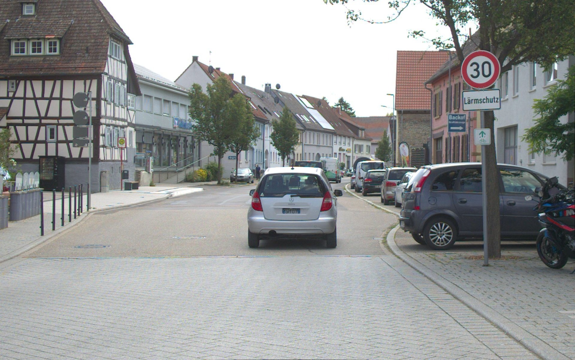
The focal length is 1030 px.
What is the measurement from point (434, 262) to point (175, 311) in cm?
631

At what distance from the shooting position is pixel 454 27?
17190mm

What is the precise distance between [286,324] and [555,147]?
25.4m

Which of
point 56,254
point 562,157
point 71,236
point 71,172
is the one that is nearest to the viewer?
point 56,254

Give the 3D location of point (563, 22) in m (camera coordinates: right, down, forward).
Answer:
(4.17, -2.28, 15.36)

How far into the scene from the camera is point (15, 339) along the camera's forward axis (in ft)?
30.4

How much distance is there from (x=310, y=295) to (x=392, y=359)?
14.1ft

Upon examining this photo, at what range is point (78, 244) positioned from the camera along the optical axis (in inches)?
830

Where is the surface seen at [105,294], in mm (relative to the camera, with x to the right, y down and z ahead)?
(-2259, 1473, 12864)

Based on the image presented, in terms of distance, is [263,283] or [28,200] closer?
[263,283]

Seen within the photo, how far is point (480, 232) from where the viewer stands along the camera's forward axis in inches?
753

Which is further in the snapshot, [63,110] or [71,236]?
[63,110]

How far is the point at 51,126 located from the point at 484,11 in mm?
44224

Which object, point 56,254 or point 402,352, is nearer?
point 402,352

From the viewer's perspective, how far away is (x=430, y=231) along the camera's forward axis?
63.3 ft

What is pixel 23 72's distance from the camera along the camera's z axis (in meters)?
57.1

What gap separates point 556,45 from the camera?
1569 cm

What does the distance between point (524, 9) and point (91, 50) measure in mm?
42623

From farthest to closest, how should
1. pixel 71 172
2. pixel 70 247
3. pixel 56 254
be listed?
pixel 71 172 → pixel 70 247 → pixel 56 254

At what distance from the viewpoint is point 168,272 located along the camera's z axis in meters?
15.9

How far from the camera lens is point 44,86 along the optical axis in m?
57.2

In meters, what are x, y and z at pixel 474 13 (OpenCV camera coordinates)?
(3.25, -2.77, 17.66)

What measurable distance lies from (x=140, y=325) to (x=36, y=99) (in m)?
49.2
